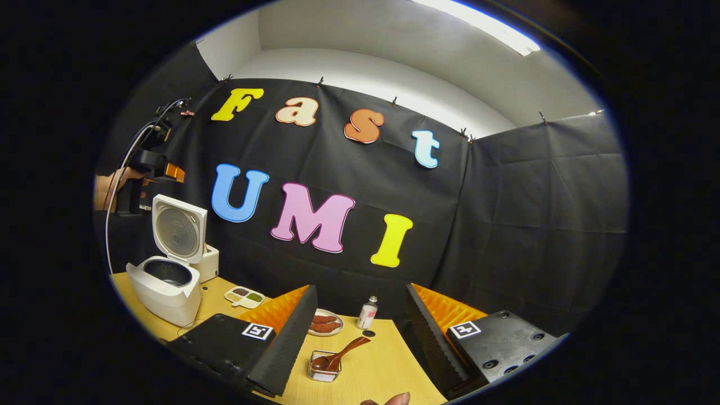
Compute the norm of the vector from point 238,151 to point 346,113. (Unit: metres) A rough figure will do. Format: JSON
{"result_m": 0.64}

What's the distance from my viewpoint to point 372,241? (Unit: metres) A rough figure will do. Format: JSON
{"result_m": 0.85}

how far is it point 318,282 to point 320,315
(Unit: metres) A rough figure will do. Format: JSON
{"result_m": 0.21}

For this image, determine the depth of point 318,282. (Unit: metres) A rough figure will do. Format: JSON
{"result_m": 0.79}

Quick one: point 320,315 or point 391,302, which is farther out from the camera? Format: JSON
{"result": "point 391,302"}

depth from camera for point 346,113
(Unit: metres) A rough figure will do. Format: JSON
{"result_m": 0.89}

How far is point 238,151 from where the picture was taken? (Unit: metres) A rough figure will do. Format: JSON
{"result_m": 0.76}

